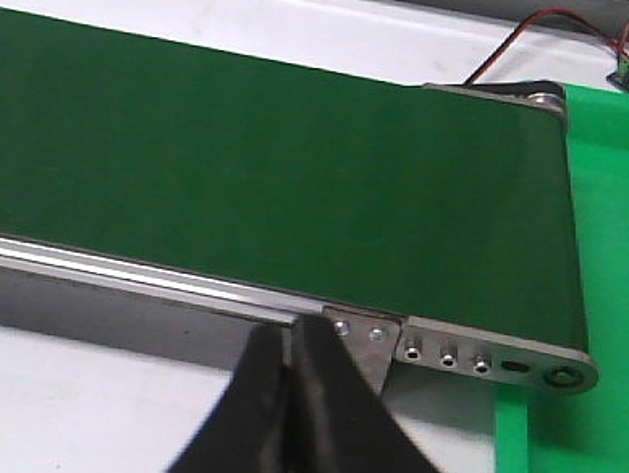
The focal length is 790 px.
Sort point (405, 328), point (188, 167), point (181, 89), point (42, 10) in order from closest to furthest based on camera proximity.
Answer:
point (405, 328) < point (188, 167) < point (181, 89) < point (42, 10)

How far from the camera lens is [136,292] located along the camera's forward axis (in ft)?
1.110

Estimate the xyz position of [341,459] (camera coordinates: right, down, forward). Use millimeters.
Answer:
(3, 21, 79)

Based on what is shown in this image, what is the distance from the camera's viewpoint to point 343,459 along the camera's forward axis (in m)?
0.079

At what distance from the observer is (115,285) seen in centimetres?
33.7

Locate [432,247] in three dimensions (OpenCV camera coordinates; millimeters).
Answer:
(52, 4, 357)

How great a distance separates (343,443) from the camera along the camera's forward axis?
0.082 metres

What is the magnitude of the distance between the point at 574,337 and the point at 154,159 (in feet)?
0.650

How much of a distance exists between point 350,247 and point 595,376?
112mm

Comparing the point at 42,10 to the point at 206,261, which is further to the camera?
the point at 42,10

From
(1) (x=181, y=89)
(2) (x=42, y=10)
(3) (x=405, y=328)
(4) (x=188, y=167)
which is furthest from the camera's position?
(2) (x=42, y=10)

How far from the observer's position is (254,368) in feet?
0.319

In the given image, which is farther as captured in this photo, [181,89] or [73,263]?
[181,89]

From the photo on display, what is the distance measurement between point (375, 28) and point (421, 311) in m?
0.297

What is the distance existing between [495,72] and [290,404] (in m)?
0.497

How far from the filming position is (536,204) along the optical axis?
1.245ft

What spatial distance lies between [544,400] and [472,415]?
0.036m

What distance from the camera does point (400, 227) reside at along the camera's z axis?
361 millimetres

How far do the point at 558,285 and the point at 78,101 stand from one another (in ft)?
0.784

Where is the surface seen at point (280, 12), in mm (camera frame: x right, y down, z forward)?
(-25, -163, 568)

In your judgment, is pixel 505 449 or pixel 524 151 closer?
pixel 505 449

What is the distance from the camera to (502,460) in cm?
34.3

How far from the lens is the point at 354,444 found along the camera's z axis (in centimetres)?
8.2
